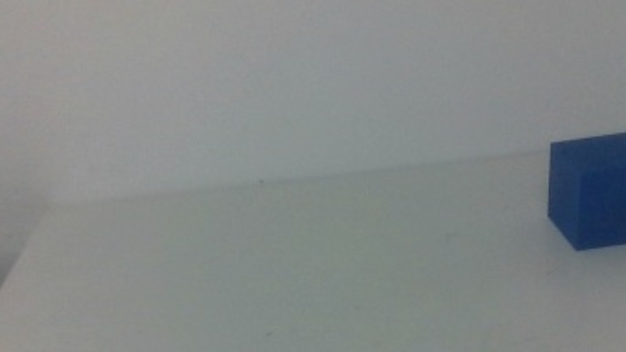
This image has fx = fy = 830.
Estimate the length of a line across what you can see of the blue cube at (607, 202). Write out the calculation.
Actual size ≈ 7.2 cm
Opposite edges: (607, 135), (607, 246)
Size in the image = 246 - 135 = 111 px
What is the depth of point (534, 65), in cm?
61.2
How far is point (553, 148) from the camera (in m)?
0.525
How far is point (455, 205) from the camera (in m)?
0.585
